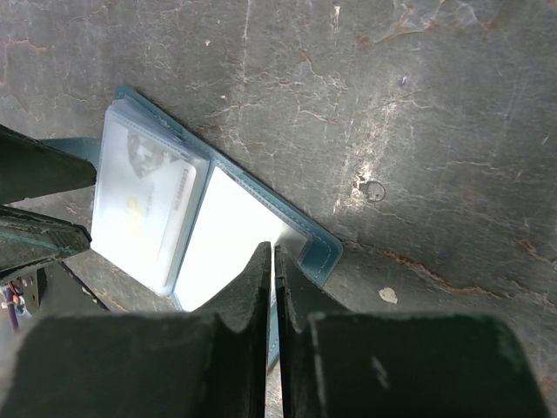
### camera to the spot at (145, 307) distance pls
Answer in cm. Reply in plain English.
It's roughly 24.4 cm from the lens.

### camera to the spot at (504, 365) distance pls
Answer in cm. Reply in plain English.
It's roughly 3.1 cm from the lens.

### camera to the spot at (482, 225) distance pls
Answer in cm. Reply in plain English.
It's roughly 10.8 cm from the lens.

### camera to the spot at (98, 236) distance pls
Answer in cm. Reply in plain English.
It's roughly 21.4 cm from the lens.

### camera to the spot at (548, 252) distance pls
Answer in cm. Reply in plain English.
It's roughly 9.9 cm from the lens.

### camera to the spot at (108, 271) distance pls
Answer in cm. Reply in plain English.
It's roughly 26.6 cm from the lens.

### How much distance separates the camera from the spot at (229, 212)? Answer in cm. Reply in plain English.
Looks like 16.8 cm.

